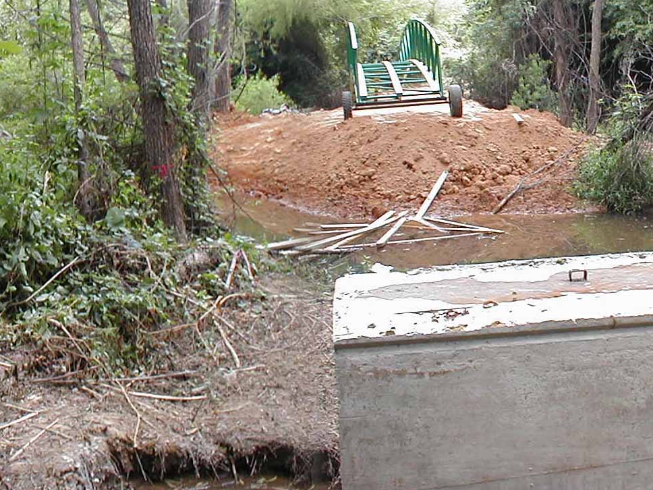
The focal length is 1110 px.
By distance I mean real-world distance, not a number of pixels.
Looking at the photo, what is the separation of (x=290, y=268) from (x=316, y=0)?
1497 centimetres

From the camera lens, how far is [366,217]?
1399 cm

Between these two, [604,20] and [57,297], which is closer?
[57,297]

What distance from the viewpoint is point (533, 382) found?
9.91ft

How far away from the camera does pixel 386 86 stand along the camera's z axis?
72.9ft

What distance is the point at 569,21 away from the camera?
1969 cm

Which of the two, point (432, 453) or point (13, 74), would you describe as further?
point (13, 74)

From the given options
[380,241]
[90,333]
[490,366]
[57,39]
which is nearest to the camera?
[490,366]

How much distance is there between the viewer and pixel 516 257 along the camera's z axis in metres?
10.8

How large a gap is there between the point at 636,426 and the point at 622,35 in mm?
16574

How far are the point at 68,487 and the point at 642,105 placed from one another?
8051 mm

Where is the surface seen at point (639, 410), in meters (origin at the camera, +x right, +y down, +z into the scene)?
(0.86, 0.47, 3.03)

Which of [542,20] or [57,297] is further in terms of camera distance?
[542,20]

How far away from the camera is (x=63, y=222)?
7.16m

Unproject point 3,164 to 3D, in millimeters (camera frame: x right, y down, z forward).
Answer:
(-1926, -510, 7645)

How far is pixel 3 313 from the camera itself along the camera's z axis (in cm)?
649

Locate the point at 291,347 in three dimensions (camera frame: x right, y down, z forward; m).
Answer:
(-0.18, 0.60, 6.85)

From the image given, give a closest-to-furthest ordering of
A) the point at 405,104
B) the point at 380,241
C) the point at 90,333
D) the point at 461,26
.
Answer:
the point at 90,333
the point at 380,241
the point at 405,104
the point at 461,26

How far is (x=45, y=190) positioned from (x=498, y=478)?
5.07 metres

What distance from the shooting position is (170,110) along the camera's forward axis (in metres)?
8.62

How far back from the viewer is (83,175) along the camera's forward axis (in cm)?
812

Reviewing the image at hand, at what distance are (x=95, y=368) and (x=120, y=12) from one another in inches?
452

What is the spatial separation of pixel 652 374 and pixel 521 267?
1.06 meters
